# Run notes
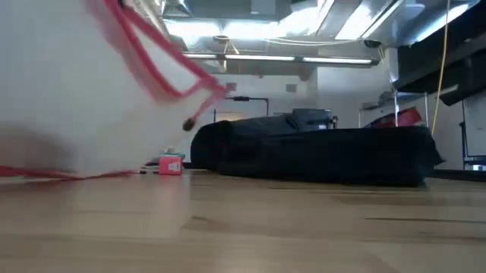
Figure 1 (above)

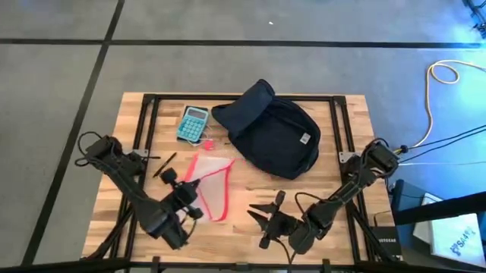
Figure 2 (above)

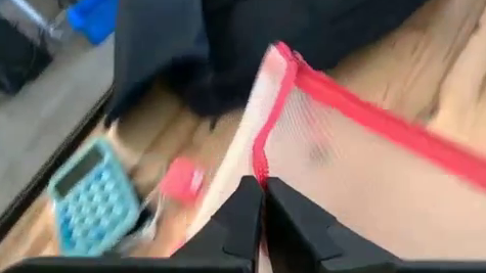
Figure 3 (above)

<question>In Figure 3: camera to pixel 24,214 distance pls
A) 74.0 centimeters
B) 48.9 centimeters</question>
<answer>B) 48.9 centimeters</answer>
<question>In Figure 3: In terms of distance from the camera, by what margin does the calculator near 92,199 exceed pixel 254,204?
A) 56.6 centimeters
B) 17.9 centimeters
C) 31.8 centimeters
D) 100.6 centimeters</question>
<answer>C) 31.8 centimeters</answer>
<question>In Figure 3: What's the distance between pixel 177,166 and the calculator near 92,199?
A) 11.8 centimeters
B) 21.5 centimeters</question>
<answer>A) 11.8 centimeters</answer>
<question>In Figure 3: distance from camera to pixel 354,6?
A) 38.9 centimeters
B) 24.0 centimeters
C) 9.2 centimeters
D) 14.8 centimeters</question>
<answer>A) 38.9 centimeters</answer>
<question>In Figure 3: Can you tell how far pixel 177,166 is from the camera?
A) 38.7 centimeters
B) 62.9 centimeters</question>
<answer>A) 38.7 centimeters</answer>
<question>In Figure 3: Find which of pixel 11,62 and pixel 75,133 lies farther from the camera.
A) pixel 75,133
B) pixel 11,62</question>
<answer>B) pixel 11,62</answer>
